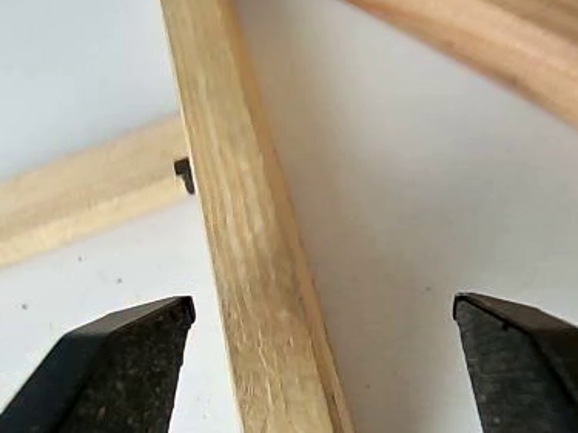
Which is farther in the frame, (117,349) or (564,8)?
(564,8)

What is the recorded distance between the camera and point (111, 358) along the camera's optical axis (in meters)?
0.068

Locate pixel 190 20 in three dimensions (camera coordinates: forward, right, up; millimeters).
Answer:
(162, -31, 62)

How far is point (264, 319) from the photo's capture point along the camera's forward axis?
0.352 feet

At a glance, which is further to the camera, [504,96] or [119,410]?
[504,96]

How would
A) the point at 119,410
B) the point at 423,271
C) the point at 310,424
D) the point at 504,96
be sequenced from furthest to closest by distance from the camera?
the point at 504,96 > the point at 423,271 > the point at 310,424 > the point at 119,410

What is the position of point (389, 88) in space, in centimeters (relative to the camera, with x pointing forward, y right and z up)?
(16.4, 3.4, 4.3)

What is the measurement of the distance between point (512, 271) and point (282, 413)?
74mm

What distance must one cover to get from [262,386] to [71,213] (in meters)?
0.086

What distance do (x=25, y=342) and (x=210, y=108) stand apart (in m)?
0.087

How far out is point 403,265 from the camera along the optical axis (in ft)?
0.421

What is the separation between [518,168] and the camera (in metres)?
0.142

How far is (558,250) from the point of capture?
12.7 cm

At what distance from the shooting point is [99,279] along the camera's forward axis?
5.59 inches

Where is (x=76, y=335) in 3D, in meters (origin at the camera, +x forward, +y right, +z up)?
(0.074, -0.034, -0.019)

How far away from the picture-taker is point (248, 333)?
0.107 metres

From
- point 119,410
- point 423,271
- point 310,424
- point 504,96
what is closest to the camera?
point 119,410

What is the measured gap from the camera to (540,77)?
149 mm

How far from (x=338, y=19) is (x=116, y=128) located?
0.089m

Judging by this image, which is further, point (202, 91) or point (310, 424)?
point (202, 91)

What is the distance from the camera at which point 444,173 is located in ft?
0.472

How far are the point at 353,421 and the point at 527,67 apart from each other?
12.0cm

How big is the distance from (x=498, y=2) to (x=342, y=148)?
2.49 inches
